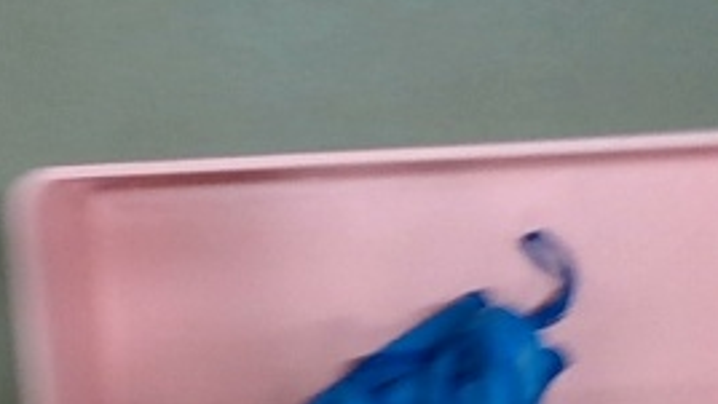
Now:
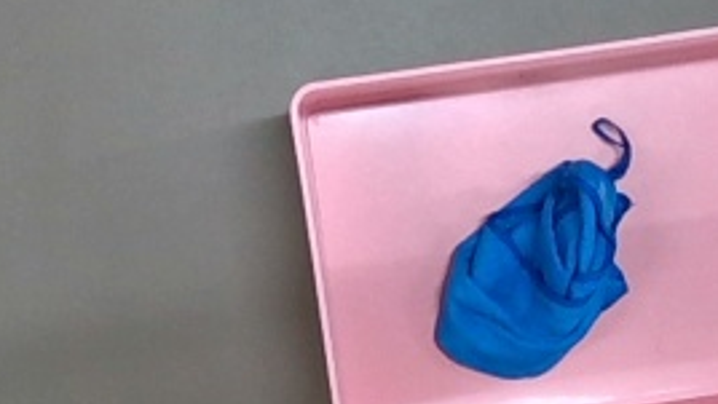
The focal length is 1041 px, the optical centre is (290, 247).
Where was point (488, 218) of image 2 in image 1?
[355, 365]
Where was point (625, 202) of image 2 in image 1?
[558, 361]
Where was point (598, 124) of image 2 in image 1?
[531, 240]
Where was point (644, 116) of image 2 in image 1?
[600, 231]
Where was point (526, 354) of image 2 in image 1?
out of view
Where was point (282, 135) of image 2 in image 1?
hidden
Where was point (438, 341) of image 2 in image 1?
out of view
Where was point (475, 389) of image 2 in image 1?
out of view
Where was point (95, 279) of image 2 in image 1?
out of view
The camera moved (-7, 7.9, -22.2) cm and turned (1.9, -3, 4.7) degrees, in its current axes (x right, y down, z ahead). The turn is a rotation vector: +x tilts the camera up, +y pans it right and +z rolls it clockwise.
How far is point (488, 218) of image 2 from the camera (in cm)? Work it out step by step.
Same point in image 1: (355, 365)
Lens distortion: small
Without the rotation = (355, 365) rotated by (-1.9, 3, -4.7) degrees = (421, 393)
Disparity in y = 393 - 218 = 175 px
Pixels from centre = 393 - 247 = 146 px
Depth = (focal length * move down - pixels from centre * move ahead) / disparity = (1041 * 7.9 - 146 * (-22.2)) / 175 = (8223.9 - (-3241.2)) / 175 = 11465.1 / 175 = 65.5 cm
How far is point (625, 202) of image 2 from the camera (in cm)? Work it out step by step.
Same point in image 1: (558, 361)
Lens distortion: small
Without the rotation = (558, 361) rotated by (-1.9, 3, -4.7) degrees = (628, 373)
Disparity in y = 373 - 202 = 171 px
Pixels from centre = 373 - 247 = 126 px
Depth = (focal length * move down - pixels from centre * move ahead) / disparity = (1041 * 7.9 - 126 * (-22.2)) / 171 = (8223.9 - (-2797.2)) / 171 = 11021.1 / 171 = 64.5 cm
